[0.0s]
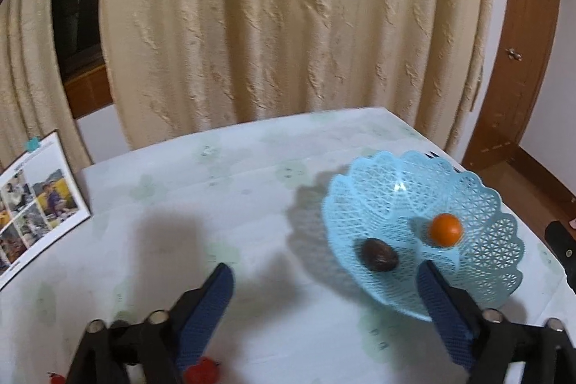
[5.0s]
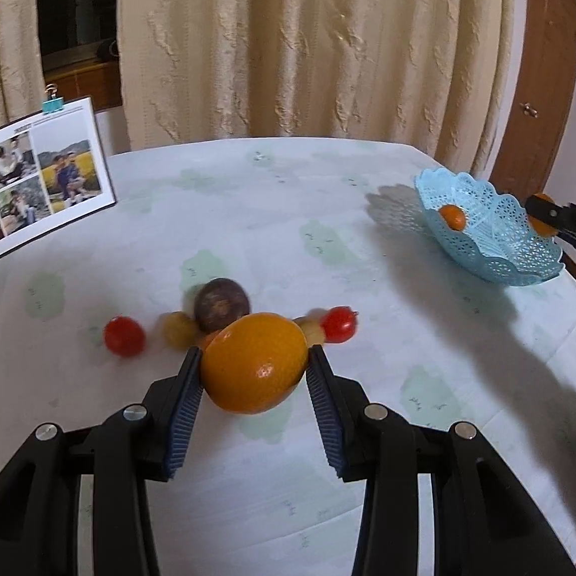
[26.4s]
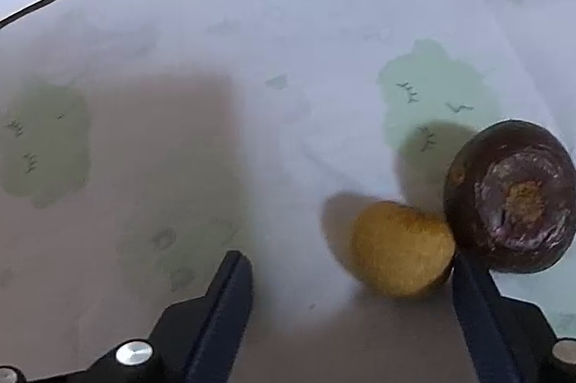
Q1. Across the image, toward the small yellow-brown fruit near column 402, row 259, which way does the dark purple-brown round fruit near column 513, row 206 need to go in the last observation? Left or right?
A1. left

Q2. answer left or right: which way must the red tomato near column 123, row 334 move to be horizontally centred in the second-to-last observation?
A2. right

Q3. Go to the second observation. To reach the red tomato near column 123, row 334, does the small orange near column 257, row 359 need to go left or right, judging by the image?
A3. left

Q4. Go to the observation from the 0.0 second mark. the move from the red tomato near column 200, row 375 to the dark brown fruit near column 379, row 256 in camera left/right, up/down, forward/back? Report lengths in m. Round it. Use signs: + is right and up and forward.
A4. 0.14, 0.08, 0.09

